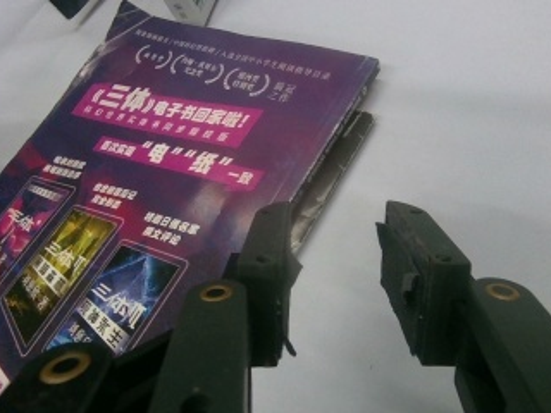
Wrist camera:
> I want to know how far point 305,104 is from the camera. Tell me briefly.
Approximately 6.7 in.
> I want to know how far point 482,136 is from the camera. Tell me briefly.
Approximately 5.6 in.
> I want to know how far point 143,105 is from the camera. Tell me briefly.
Approximately 8.5 in.
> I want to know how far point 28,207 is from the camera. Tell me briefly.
Approximately 8.6 in.
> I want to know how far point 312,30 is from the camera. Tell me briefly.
Approximately 8.2 in.
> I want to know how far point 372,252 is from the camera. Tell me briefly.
Approximately 5.5 in.
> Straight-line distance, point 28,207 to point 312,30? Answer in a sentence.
The distance is about 7.3 in.
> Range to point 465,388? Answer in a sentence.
Point 465,388 sits about 2.6 in away.
